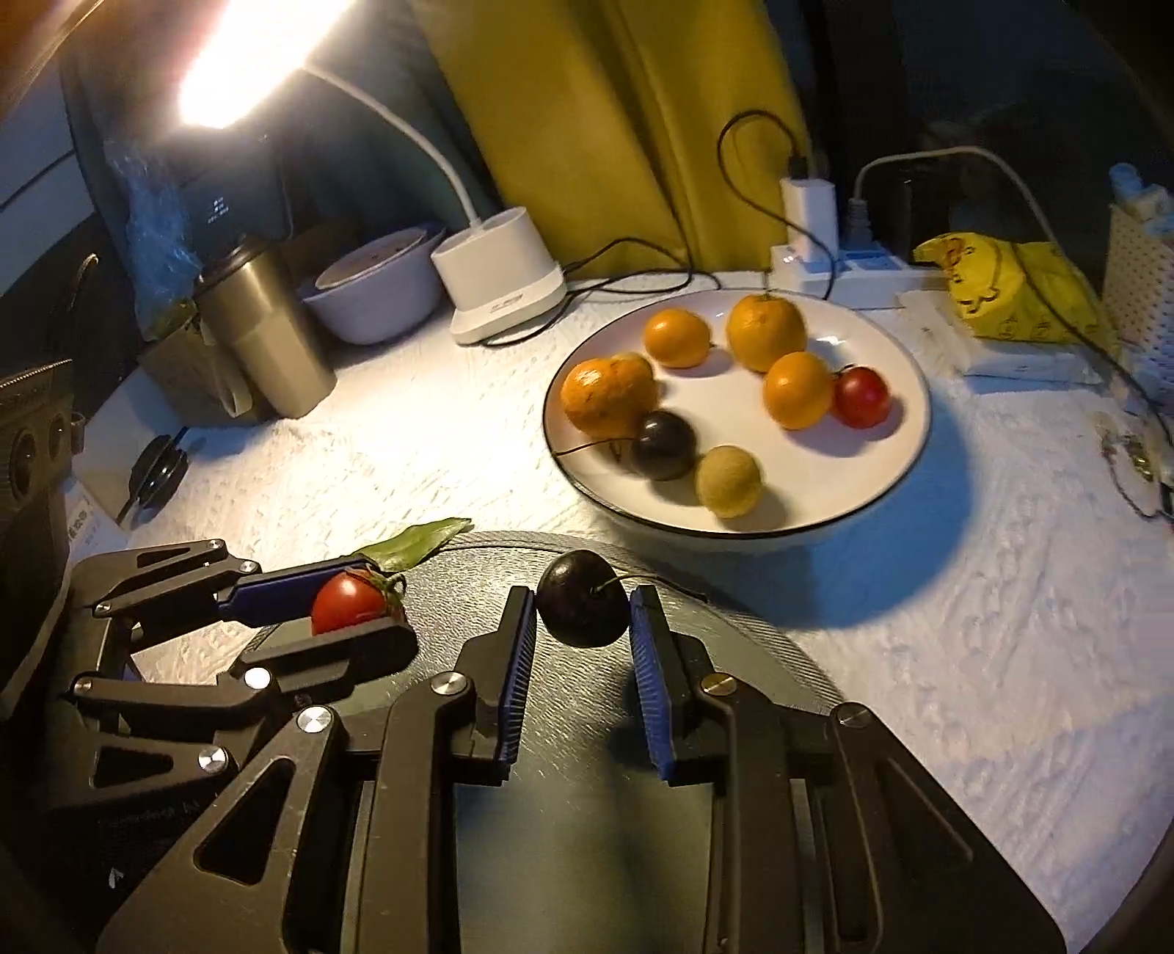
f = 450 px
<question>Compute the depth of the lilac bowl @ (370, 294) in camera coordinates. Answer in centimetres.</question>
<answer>33.4 centimetres</answer>
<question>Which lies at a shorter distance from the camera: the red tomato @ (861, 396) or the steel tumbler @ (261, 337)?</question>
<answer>The red tomato</answer>
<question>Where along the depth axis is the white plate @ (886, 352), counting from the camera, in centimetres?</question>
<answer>18.0 centimetres</answer>
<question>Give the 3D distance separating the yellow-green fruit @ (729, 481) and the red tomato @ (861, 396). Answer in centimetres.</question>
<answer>7.7 centimetres</answer>
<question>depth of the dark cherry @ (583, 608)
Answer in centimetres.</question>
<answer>11.4 centimetres</answer>
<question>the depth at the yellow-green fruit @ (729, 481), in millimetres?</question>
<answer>156 millimetres</answer>
